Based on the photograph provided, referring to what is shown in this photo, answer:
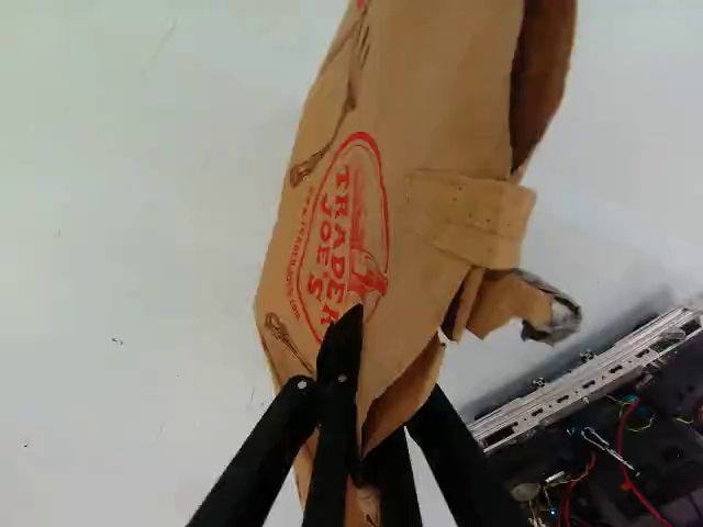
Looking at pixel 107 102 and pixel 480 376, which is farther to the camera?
pixel 480 376

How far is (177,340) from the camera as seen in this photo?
0.488m

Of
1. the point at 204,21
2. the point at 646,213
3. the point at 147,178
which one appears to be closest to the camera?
the point at 204,21

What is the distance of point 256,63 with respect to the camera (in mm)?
334

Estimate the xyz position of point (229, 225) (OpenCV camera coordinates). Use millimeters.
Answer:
(-209, -75, 411)

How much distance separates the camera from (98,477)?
633 millimetres

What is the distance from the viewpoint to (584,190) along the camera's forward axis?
41.2cm

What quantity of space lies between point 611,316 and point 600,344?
0.067 metres

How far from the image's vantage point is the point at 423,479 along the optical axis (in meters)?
0.662

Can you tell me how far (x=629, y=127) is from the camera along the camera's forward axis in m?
0.379

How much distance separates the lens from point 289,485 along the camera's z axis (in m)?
0.660

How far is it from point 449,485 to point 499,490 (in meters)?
0.020

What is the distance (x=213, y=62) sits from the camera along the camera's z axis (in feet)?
1.087

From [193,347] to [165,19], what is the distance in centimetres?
49.8

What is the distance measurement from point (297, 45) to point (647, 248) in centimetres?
65.7

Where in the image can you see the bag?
(417, 99)

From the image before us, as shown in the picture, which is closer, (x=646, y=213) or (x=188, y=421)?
(x=646, y=213)

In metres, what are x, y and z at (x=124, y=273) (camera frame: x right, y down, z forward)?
(-0.399, 0.001, 0.435)
